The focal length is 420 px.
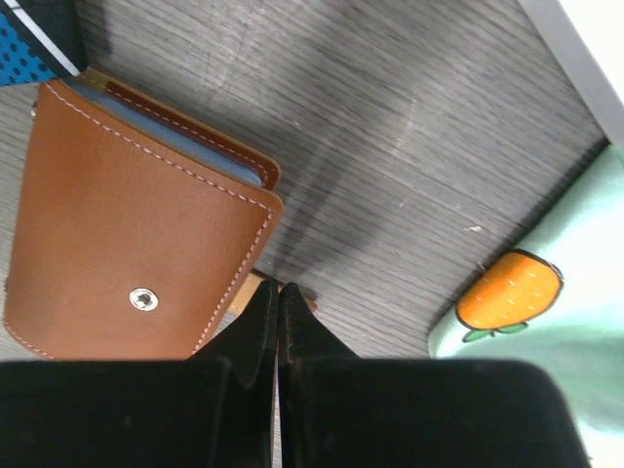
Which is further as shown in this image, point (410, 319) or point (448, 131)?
point (410, 319)

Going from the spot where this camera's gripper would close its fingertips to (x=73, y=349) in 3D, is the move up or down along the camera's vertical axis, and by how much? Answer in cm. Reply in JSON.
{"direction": "down", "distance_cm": 2.1}

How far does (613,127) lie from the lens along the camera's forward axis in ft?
0.375

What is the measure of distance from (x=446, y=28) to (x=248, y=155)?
0.212 feet

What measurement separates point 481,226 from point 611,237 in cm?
3.7

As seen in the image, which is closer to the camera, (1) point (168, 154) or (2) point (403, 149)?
(1) point (168, 154)

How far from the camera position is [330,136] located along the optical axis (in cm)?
13.0

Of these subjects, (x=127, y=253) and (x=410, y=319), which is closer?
(x=127, y=253)

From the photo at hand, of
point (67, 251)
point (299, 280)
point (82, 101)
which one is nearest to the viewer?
point (82, 101)

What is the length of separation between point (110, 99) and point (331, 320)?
111mm

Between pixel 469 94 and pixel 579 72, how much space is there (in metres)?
0.026

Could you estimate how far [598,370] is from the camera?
15.7 cm

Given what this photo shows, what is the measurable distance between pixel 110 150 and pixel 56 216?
0.031 meters

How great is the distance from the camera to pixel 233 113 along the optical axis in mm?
127

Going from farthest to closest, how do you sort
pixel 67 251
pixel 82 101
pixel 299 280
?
pixel 299 280, pixel 67 251, pixel 82 101

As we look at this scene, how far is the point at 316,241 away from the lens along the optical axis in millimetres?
150

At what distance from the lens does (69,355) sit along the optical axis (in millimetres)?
146

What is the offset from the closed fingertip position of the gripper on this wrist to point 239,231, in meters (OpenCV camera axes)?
(-0.008, -0.021, -0.032)

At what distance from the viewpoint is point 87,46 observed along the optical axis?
11.7 centimetres

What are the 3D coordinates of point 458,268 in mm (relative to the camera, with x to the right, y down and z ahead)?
(52, 12, 154)

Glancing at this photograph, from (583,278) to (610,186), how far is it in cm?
3.2

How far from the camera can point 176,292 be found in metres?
0.128

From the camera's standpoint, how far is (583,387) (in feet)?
0.493

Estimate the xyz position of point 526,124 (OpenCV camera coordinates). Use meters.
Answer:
(0.062, -0.032, 0.127)

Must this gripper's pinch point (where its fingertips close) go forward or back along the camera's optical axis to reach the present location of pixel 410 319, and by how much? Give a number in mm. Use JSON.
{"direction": "forward", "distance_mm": 19}

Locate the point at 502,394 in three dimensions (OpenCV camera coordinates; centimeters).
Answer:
(1.5, 1.2, 3.3)

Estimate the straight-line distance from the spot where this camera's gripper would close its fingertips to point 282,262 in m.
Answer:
0.012
